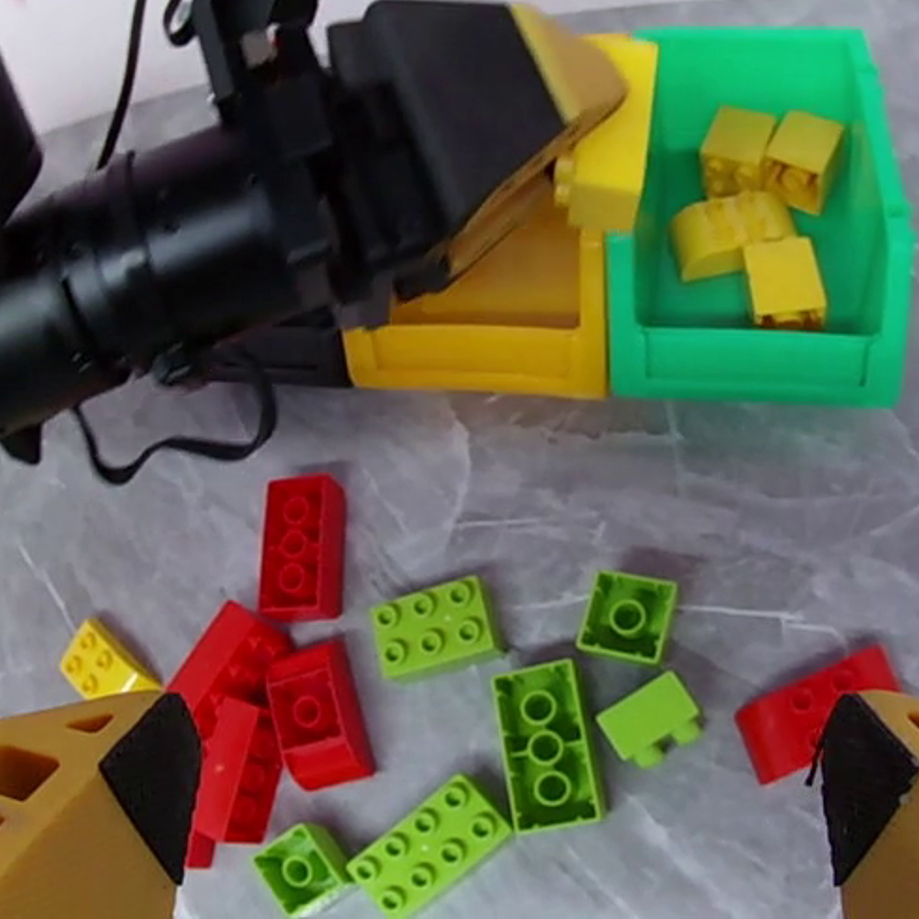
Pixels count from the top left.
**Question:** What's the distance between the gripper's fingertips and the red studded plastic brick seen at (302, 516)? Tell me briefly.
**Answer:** roughly 26.9 cm

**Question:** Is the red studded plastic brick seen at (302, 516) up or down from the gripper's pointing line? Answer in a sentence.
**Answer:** The gripper should go down.

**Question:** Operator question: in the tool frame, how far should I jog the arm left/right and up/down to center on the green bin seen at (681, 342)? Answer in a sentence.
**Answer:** You'd move 6.8 cm right and 5.4 cm down.

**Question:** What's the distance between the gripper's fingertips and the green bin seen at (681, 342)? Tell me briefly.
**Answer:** roughly 23.5 cm

